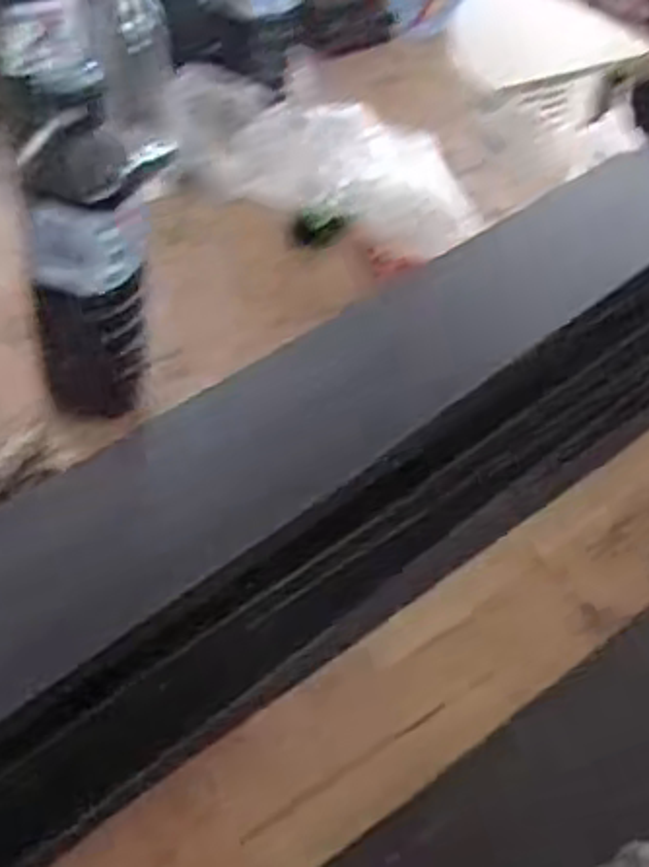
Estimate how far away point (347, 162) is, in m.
0.784
